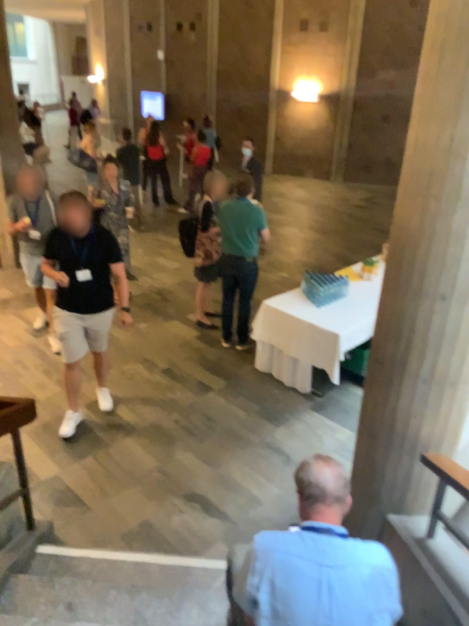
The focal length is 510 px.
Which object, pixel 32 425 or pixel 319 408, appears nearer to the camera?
pixel 32 425

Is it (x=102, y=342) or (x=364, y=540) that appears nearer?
(x=364, y=540)

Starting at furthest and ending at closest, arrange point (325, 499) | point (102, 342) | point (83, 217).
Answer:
point (102, 342) > point (83, 217) > point (325, 499)

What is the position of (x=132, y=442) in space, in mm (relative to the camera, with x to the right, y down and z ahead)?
(-773, 1036, 3881)

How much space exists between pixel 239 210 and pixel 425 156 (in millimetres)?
2866

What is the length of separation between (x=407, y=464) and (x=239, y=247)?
2.80 m

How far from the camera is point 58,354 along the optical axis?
4113 millimetres

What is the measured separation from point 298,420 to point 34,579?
232 cm

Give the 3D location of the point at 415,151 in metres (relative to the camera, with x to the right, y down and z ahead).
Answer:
(0.75, -0.63, 2.10)

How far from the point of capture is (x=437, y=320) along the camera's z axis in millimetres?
2312

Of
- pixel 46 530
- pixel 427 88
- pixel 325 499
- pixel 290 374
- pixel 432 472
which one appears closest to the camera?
pixel 325 499

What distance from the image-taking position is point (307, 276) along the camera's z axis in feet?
16.1

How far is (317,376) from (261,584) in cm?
316

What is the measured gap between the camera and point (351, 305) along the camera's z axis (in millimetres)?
4688

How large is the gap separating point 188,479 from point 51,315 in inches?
63.7

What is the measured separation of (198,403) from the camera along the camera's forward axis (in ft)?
14.3

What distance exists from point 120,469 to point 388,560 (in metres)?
2.29

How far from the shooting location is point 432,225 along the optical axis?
2154 millimetres

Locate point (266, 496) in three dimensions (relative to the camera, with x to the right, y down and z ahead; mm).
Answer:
(223, 1295, 3479)

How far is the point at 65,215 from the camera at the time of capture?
3.80 m

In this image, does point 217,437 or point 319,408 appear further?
point 319,408

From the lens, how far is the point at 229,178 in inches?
193

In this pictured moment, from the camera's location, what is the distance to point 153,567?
8.77 feet
